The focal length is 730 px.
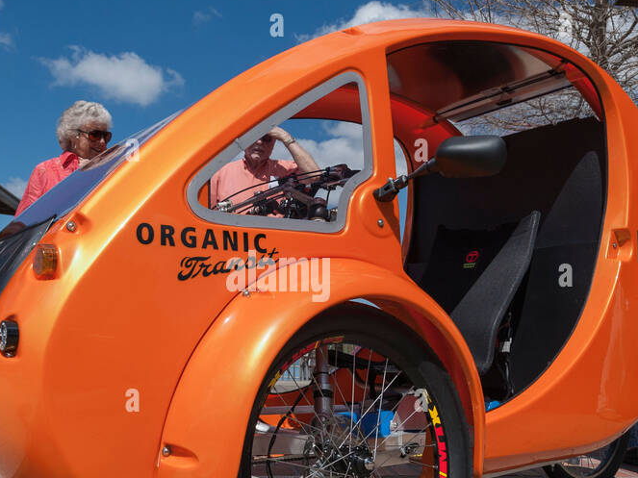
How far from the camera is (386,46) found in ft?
7.85

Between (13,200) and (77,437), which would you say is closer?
(77,437)

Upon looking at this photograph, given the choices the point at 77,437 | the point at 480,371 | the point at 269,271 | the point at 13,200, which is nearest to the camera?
the point at 77,437

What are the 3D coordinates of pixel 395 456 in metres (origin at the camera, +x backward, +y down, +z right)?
(-2.22, 0.67, 0.24)

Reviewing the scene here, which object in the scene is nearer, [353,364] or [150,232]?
[150,232]

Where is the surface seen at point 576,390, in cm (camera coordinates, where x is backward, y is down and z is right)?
(-259, 54, 91)

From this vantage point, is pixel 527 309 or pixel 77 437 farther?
pixel 527 309

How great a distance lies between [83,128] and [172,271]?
2524 millimetres

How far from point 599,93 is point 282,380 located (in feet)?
5.95

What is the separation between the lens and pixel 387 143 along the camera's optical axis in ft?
7.56

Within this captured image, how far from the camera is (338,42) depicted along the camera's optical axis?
237cm

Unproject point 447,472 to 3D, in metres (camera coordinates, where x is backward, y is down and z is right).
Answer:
(-2.11, 0.69, 0.38)

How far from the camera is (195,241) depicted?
6.10 ft

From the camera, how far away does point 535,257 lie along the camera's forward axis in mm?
3195

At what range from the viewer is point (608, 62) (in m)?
12.7

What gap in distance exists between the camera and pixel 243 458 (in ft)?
5.73

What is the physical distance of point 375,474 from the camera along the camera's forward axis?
7.23 ft

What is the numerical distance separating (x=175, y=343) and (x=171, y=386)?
0.11 meters

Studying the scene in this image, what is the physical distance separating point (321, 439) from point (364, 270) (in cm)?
51

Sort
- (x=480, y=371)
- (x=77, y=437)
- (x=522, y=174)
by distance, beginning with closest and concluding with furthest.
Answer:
(x=77, y=437) < (x=480, y=371) < (x=522, y=174)

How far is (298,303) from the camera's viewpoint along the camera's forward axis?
73.5 inches

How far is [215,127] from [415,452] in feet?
3.74

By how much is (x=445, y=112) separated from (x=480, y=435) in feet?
6.13
